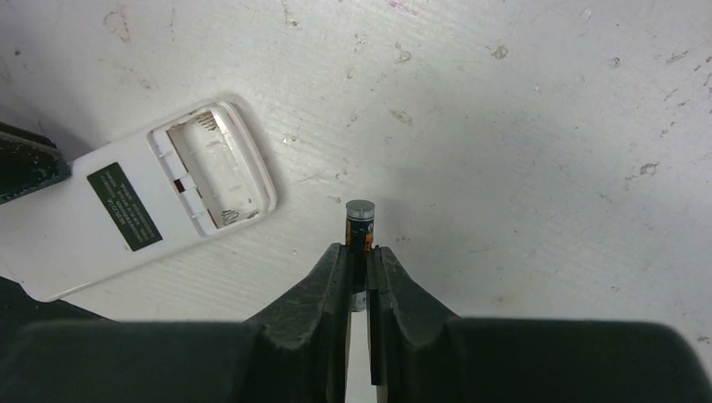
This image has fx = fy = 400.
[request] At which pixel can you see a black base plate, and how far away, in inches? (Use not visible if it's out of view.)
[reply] not visible
[request] Give me the depth of the surface at (13, 89). Answer in inches.
[reply] 7.1
